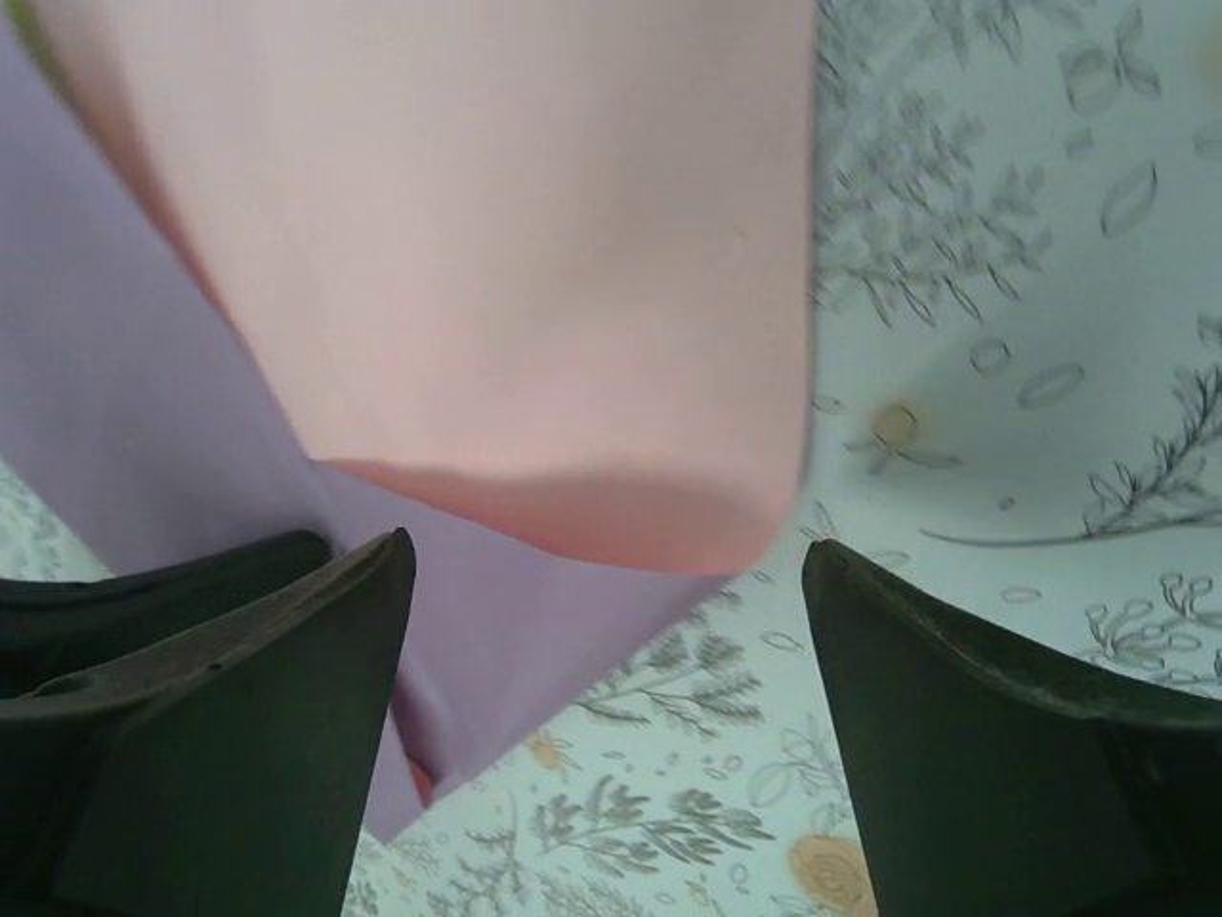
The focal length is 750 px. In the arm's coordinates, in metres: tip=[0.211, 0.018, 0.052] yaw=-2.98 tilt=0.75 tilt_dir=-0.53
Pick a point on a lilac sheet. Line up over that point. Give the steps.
Lilac sheet: pixel (506, 639)
Where the gripper would land: (711, 476)
Error right in the image ≈ -0.070 m
Error up in the image ≈ -0.078 m
Image right, in the arm's axes = (cos(yaw), sin(yaw)) = (cos(-2.98), sin(-2.98)) = (-0.987, -0.161)
Image up, in the arm's axes = (-sin(yaw), cos(yaw)) = (0.161, -0.987)
Move = error right × image right + error up × image up = -0.070 × (-0.987, -0.161) + (-0.078) × (0.161, -0.987) = (0.057, 0.088) m
Target = tip + move = (0.211, 0.018) + (0.057, 0.088) = (0.268, 0.106) m
Distance to move = √(0.057² + 0.088²) = 0.105 m
Lined up before the move (within 0.02 m)? 0.105 ≥ 0.02, so no
